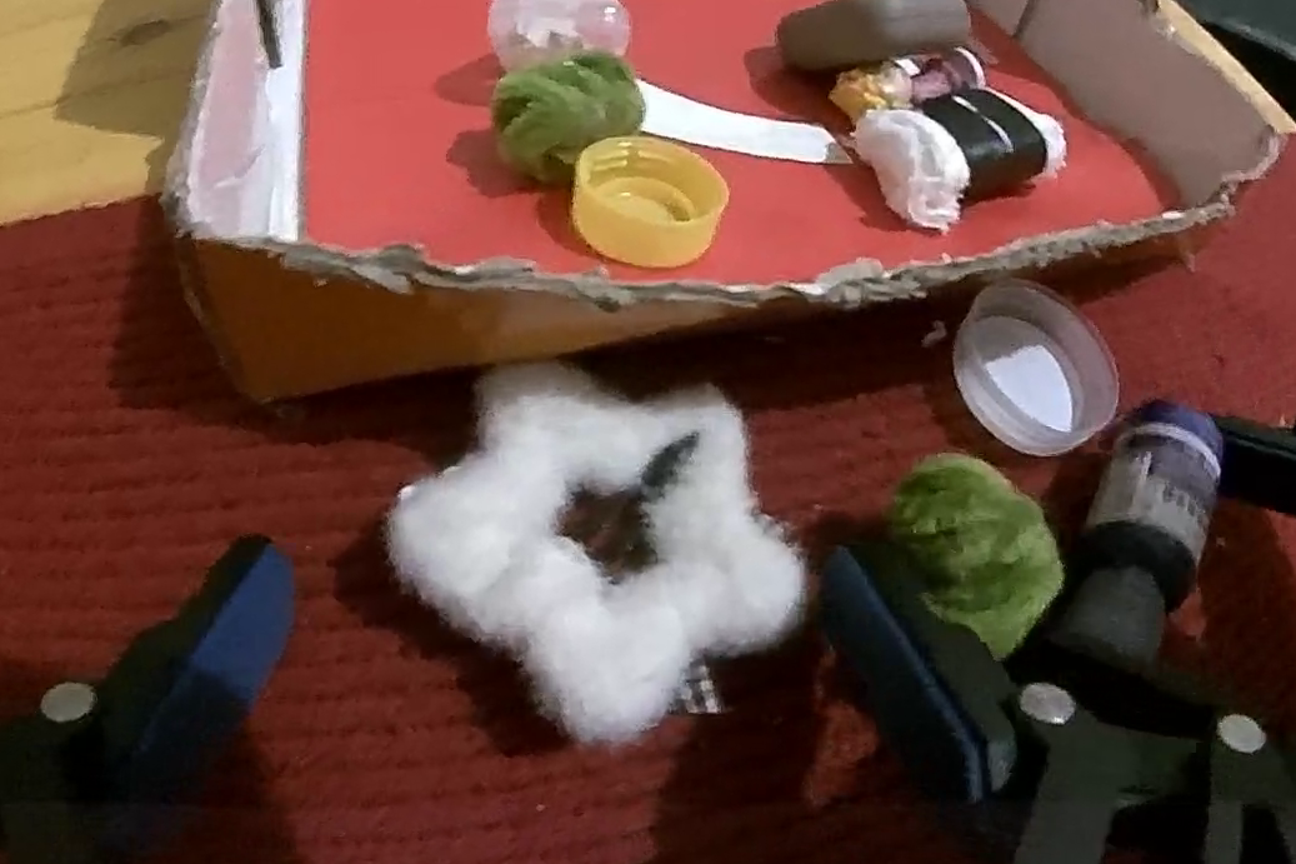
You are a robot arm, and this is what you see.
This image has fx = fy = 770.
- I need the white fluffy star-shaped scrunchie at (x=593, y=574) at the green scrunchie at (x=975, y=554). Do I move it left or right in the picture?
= right
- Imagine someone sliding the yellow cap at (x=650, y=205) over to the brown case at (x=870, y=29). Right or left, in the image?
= right
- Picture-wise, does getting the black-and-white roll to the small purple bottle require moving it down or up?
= down
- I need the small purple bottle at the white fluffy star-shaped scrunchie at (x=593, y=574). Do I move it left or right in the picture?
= left
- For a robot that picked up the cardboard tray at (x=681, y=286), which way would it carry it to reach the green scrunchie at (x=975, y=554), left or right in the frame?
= right
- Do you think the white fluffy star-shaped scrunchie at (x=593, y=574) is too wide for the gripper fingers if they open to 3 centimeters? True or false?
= true
